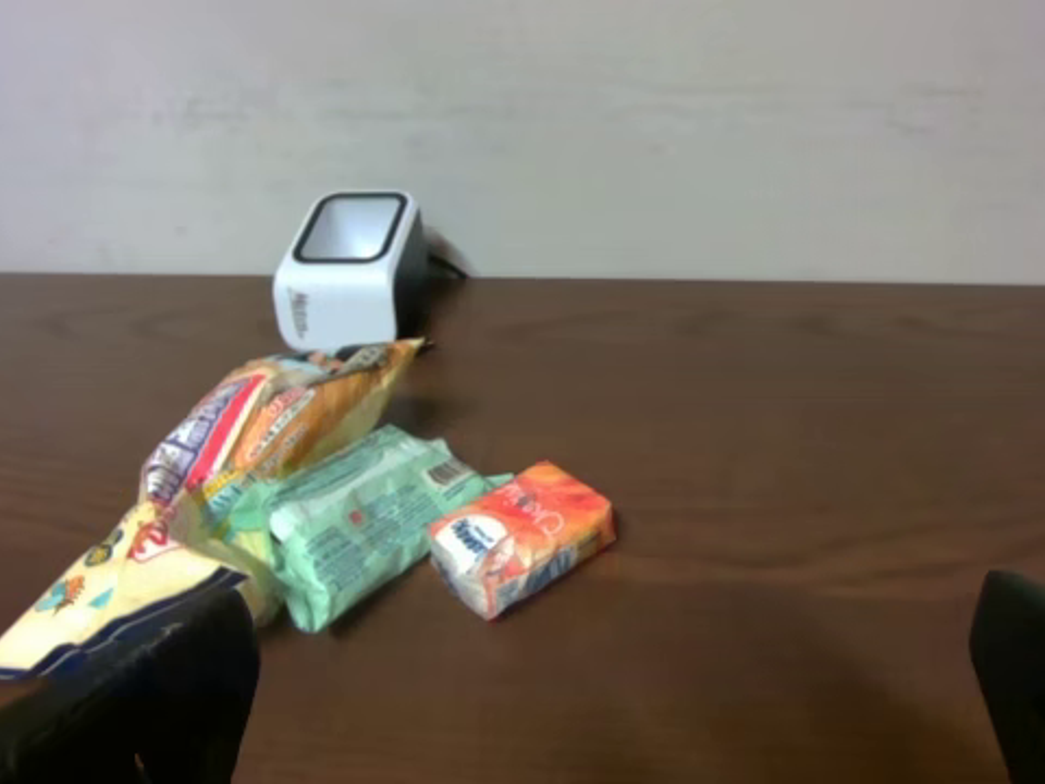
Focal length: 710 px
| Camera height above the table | 23.9 cm |
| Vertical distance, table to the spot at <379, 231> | 7.2 cm |
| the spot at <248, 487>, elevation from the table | 4.8 cm |
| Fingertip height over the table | 16.0 cm |
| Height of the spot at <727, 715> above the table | 0.0 cm |
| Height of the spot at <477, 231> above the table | 4.0 cm |
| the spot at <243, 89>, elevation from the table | 15.8 cm |
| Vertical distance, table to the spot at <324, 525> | 3.9 cm |
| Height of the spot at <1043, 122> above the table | 12.3 cm |
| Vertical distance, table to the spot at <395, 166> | 9.6 cm |
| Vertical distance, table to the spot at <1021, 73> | 15.7 cm |
